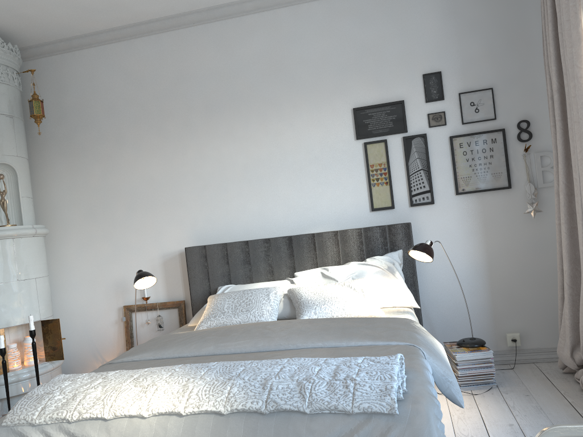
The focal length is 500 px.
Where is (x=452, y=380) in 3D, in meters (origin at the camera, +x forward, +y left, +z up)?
(2.24, -0.72, -0.68)

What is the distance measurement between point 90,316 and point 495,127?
346 cm

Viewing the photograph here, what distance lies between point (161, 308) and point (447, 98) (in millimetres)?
2680

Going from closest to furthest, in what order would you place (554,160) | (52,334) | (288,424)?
(288,424), (554,160), (52,334)

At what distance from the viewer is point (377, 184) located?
12.0 feet

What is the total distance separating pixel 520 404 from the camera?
2.77 metres

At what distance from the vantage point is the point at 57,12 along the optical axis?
3591 mm

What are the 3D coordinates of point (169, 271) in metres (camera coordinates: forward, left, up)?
(4.03, 0.97, -0.35)

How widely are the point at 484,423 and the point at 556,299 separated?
1278 millimetres

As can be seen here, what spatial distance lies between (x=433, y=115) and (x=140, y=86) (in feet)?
7.49

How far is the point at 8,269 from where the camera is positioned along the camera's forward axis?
11.8ft

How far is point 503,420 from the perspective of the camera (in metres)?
2.59

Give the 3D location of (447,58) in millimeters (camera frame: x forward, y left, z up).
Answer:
(3544, -1093, 1190)

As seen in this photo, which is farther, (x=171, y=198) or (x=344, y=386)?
(x=171, y=198)

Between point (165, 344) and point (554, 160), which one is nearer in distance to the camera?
point (165, 344)

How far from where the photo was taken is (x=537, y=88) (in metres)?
3.43

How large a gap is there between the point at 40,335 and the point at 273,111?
2435mm

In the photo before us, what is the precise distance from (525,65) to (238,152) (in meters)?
2.12

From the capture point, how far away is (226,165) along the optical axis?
12.8 feet

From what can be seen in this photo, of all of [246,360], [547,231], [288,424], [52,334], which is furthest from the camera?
[52,334]

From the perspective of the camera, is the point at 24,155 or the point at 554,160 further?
the point at 24,155

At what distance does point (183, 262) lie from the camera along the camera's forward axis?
400 centimetres

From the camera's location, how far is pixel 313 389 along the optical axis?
5.37 feet
